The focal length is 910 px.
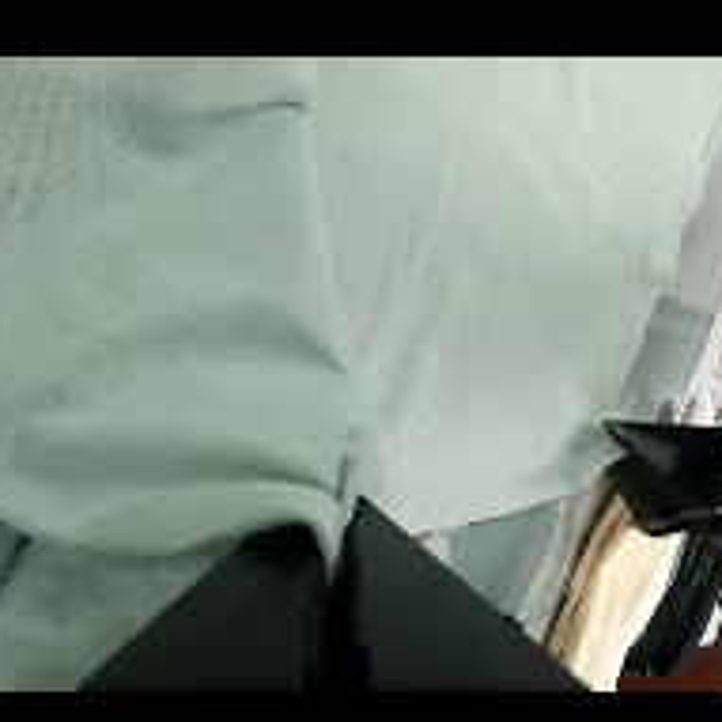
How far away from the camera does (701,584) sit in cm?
107.5

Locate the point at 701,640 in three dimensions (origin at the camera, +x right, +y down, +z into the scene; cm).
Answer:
(41.9, 34.5, 111.4)

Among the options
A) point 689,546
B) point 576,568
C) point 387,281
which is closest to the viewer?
point 387,281

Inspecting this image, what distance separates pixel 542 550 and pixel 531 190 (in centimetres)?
28.8

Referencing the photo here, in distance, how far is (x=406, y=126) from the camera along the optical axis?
289mm

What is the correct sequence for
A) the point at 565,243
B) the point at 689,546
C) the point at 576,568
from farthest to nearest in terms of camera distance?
the point at 689,546, the point at 576,568, the point at 565,243

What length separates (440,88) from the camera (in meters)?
0.298

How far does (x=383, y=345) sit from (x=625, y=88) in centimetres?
19.7

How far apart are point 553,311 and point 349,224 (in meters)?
0.198

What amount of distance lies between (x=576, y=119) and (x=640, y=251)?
0.516ft

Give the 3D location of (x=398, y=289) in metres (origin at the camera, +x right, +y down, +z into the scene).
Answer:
(0.013, -0.025, 0.319)

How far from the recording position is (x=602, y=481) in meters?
0.647

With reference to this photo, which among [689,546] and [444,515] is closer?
[444,515]

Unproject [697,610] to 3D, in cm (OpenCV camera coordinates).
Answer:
(40.3, 30.0, 108.5)

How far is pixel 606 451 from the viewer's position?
1.853 ft

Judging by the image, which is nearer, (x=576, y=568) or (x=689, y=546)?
(x=576, y=568)

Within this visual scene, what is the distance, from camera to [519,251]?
392 millimetres

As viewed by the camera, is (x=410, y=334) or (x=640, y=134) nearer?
(x=410, y=334)

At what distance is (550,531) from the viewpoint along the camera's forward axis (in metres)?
0.585

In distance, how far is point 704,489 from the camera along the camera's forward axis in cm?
53.7

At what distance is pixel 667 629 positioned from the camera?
3.545 ft
